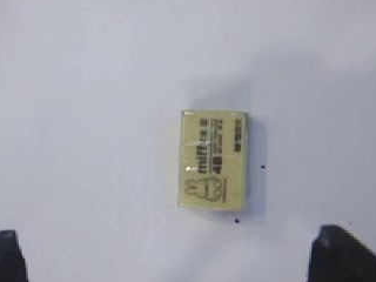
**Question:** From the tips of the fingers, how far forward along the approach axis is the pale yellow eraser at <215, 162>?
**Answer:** ~6.3 centimetres

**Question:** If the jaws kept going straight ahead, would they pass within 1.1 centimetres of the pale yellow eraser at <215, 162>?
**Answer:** no

